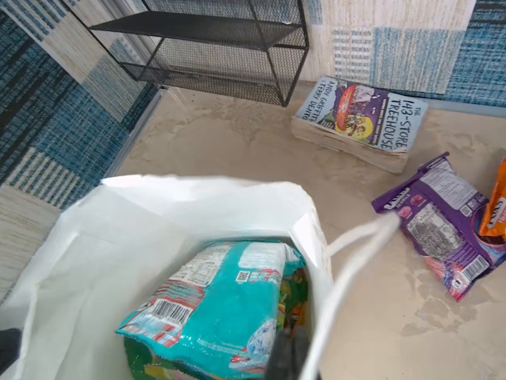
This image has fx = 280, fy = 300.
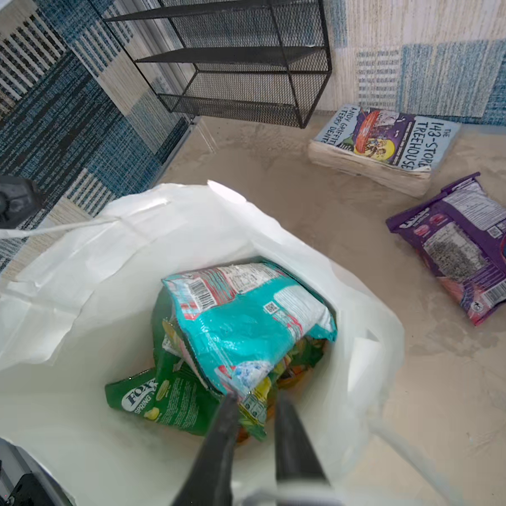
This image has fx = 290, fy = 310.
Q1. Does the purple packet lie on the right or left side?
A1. Right

